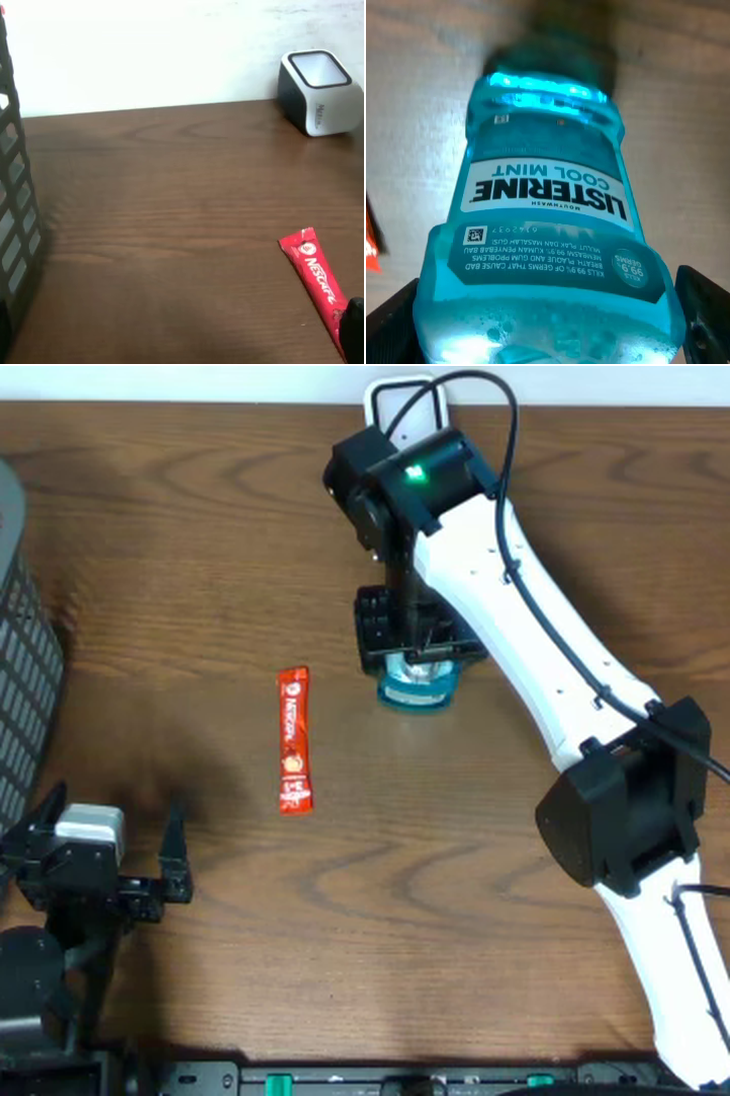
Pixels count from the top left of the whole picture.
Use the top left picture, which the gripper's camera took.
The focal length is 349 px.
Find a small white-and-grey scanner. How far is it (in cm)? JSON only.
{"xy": [320, 91], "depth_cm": 45.3}
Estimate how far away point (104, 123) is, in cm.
55.6
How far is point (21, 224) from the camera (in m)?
0.252
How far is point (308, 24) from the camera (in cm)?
53.8
